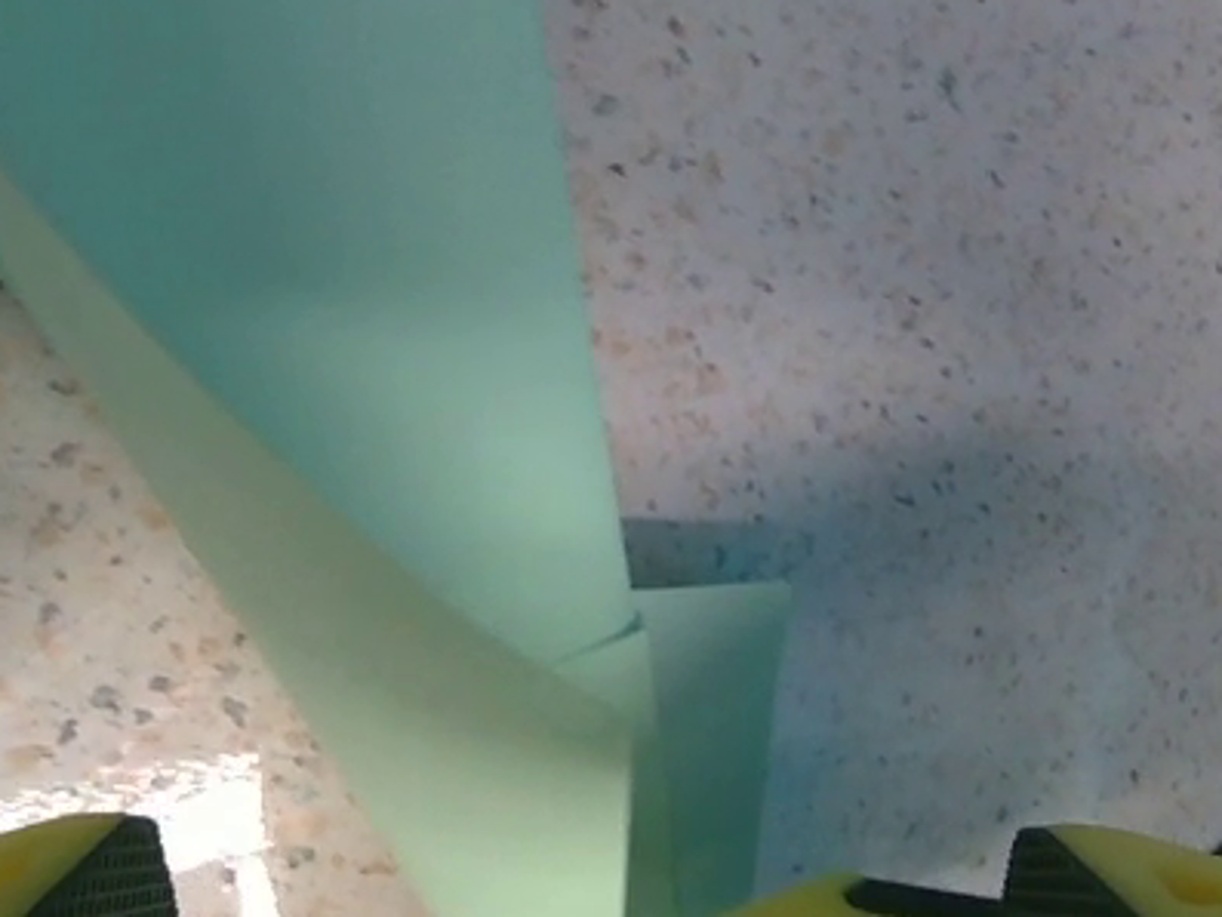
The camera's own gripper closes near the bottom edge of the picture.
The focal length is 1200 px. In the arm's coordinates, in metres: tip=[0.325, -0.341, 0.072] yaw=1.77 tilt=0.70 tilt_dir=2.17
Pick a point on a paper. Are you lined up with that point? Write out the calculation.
Paper: at (217, 81)
Going straight down, the gripper lands at: (290, 652)
Gap right in the image ≈ -0.004 m
Gap up in the image ≈ 0.063 m
Image right, in the arm's axes = (cos(yaw), sin(yaw)) = (cos(1.77), sin(1.77)) = (-0.198, 0.980)
Image up, in the arm's axes = (-sin(yaw), cos(yaw)) = (-0.980, -0.198)
Move = gap right * image right + gap up * image up = -0.004 * (-0.198, 0.980) + 0.063 * (-0.980, -0.198) = (-0.061, -0.016) m
Target = tip + move = (0.325, -0.341) + (-0.061, -0.016) = (0.264, -0.357) m
Length of the move = sqrt((-0.061)^2 + (-0.016)^2) = 0.063 m
Lined up (within 0.02 m)? 0.063 >= 0.02, so no
